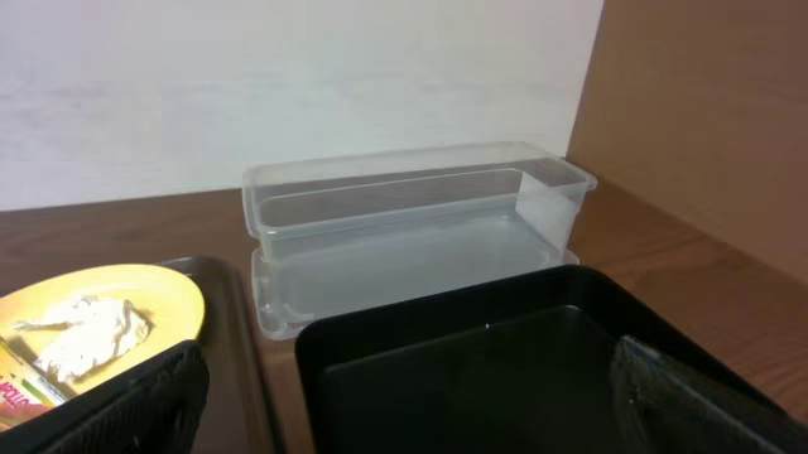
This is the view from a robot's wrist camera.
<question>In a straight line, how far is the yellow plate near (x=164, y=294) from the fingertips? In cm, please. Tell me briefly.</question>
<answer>About 34.8 centimeters straight-line.</answer>
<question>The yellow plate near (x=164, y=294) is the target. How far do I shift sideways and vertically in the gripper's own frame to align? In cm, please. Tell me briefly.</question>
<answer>Move the gripper 21.5 centimeters left and 13.9 centimeters down.</answer>
